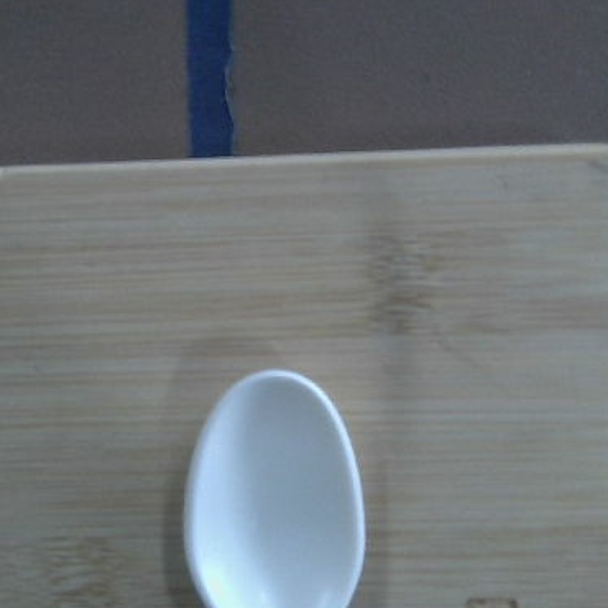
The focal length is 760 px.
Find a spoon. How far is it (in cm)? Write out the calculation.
Position in the image: (275, 511)
Edges: (186, 552), (363, 552)
Span in pixels = 363 − 186 = 177 px
Physical span ≈ 3.3 cm
Distance = focal length × physical span ÷ span in pixels = 760 × 3.3 ÷ 177 = 14.2 cm
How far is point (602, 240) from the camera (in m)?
0.14
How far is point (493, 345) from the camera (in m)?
0.15
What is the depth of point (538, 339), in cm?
14.6
